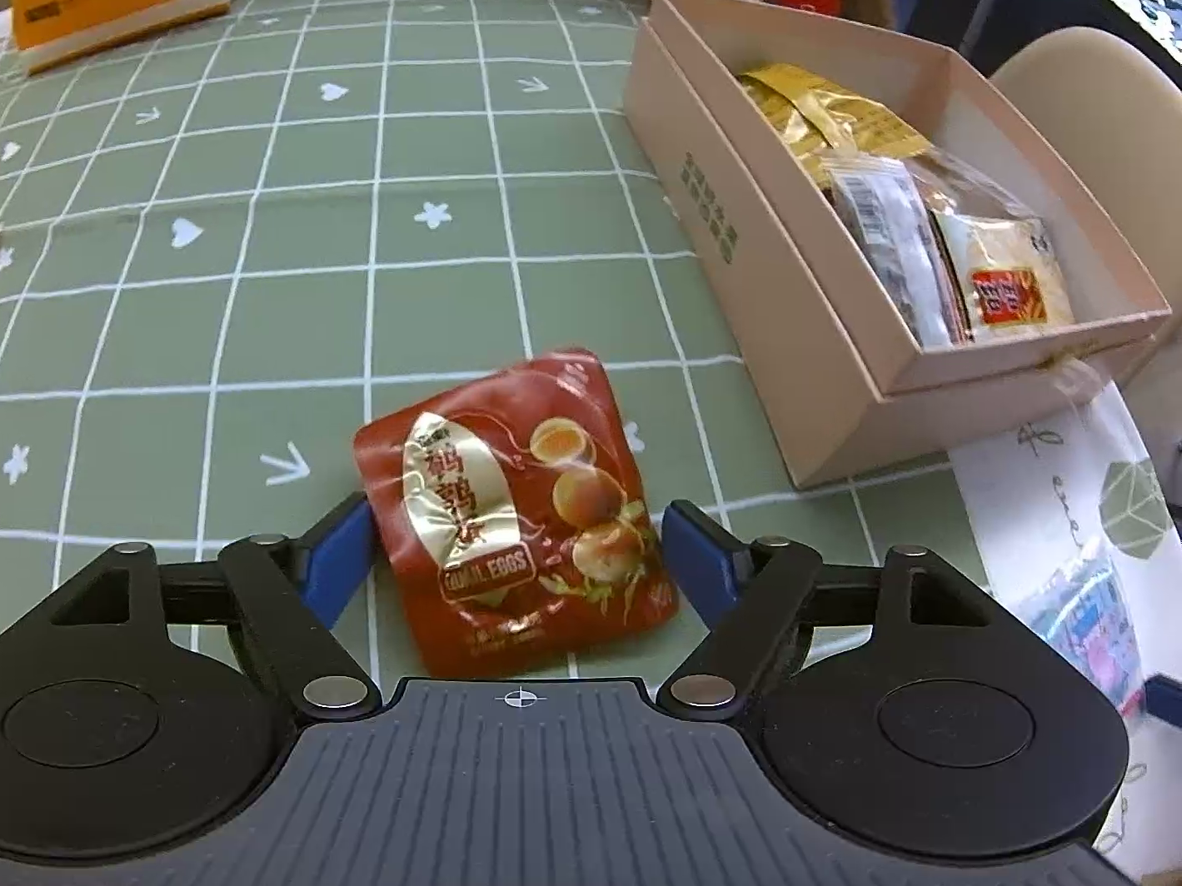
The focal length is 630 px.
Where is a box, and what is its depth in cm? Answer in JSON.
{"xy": [850, 390], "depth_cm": 14.5}
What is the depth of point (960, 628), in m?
0.062
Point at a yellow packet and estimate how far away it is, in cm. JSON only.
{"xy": [814, 112], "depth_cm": 22.3}
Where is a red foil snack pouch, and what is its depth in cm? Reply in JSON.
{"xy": [504, 488], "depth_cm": 13.6}
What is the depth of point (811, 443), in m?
0.165
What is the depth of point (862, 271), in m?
0.138
